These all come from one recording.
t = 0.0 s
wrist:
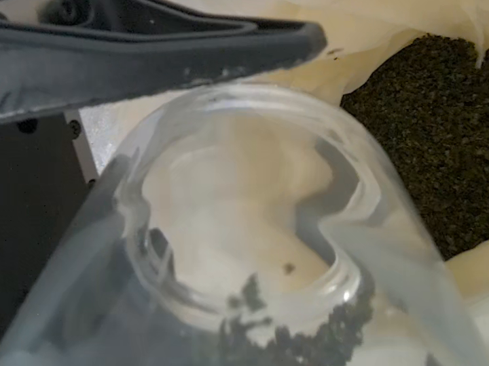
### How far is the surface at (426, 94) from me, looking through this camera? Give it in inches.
16.7 inches

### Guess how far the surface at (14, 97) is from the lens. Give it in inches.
3.4 inches

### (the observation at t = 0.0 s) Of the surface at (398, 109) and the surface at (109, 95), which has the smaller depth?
The surface at (109, 95)

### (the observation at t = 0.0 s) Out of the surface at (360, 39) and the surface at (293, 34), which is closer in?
The surface at (293, 34)

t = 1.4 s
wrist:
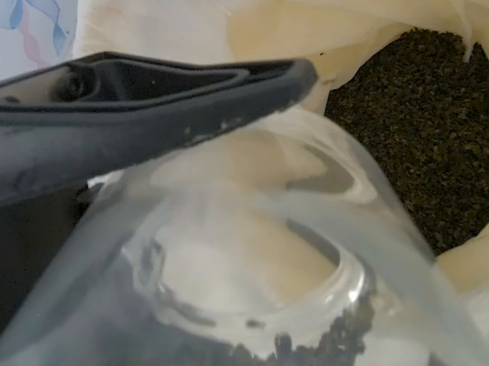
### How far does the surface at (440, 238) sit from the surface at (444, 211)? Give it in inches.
0.8 inches

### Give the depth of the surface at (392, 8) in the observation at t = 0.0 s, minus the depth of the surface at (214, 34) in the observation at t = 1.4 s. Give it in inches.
2.6 inches

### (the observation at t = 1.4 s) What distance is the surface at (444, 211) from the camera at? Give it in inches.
15.4 inches

